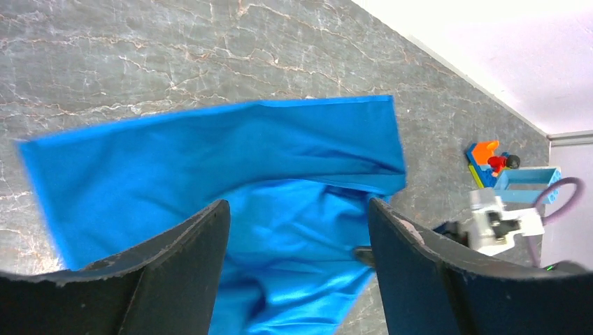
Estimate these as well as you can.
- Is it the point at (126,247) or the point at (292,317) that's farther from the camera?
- The point at (292,317)
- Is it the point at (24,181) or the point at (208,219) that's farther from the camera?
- The point at (24,181)
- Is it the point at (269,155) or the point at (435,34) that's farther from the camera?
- The point at (435,34)
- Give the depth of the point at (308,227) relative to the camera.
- 40.7 centimeters
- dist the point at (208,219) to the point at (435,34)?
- 56.9 centimeters
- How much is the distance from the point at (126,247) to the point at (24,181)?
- 10.7 centimeters
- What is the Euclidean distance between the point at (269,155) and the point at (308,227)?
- 11.0 centimeters
